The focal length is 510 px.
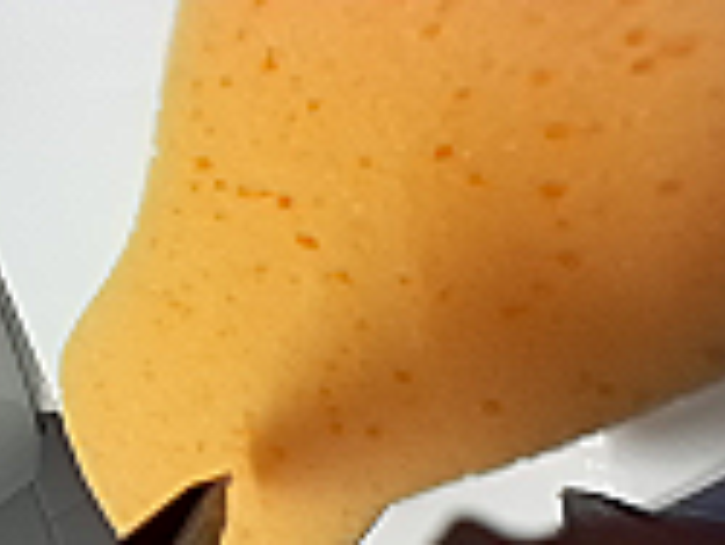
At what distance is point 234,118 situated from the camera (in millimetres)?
97

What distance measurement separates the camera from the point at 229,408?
121mm

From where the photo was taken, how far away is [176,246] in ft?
0.379

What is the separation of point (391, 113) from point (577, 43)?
0.088ft

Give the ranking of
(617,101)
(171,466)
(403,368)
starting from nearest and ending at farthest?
(617,101) → (403,368) → (171,466)

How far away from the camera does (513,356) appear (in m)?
0.082

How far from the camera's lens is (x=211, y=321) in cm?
11.6

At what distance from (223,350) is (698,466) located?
0.387ft

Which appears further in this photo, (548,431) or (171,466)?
(171,466)

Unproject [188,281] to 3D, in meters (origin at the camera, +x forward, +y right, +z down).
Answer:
(0.117, -0.041, 0.002)

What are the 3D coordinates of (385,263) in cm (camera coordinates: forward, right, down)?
(8.9, 0.4, -0.1)

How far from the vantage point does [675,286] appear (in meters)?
0.070

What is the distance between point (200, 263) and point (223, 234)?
11 millimetres

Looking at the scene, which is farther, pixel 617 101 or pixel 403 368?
pixel 403 368

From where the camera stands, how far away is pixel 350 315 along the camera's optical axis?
0.313 ft

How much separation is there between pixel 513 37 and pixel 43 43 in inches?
10.02

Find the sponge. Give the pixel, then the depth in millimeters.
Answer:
(443,263), 84 millimeters

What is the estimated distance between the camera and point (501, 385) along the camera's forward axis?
84mm
